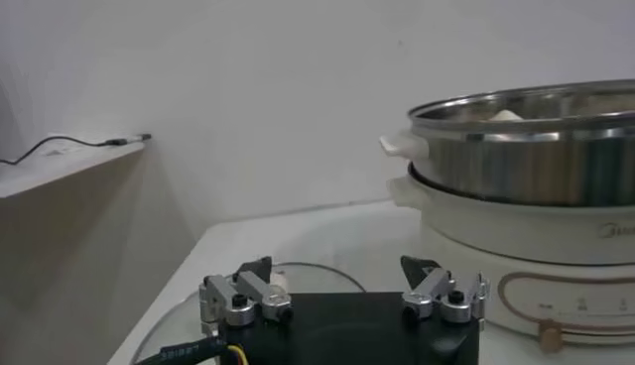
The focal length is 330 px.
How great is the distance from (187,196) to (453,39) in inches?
25.58

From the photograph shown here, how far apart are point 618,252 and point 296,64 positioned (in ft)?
1.865

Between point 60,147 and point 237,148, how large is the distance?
0.366 meters

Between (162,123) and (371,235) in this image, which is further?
(162,123)

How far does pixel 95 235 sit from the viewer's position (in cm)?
75.3

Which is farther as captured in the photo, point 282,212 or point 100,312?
point 100,312

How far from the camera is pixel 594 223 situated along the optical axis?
25.6 cm

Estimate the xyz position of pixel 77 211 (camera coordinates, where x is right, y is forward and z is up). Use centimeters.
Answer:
(-55.4, 73.6, -5.9)

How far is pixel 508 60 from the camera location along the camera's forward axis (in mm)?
650

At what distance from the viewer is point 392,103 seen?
673mm

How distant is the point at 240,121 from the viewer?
0.682 m

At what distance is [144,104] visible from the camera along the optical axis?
2.202 ft

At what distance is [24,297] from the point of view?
798 mm

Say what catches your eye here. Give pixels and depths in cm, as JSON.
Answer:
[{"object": "steamer", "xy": [526, 149], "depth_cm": 26.0}]

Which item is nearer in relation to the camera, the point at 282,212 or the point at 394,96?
the point at 394,96

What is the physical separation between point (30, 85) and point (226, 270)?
1.875ft

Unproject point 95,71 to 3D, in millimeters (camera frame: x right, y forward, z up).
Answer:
(-455, 652, 230)

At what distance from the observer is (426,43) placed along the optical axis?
639 millimetres
